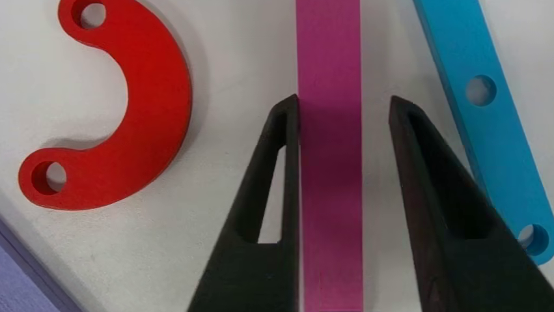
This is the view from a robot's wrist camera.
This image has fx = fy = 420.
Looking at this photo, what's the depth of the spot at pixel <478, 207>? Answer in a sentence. Along the camera's viewing axis, the spot at pixel <478, 207> is 8.2cm out.
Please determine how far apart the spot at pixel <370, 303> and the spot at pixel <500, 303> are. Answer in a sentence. The segment joining the spot at pixel <370, 303> and the spot at pixel <500, 303> has a length of 7.7cm.
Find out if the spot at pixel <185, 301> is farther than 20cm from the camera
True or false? false
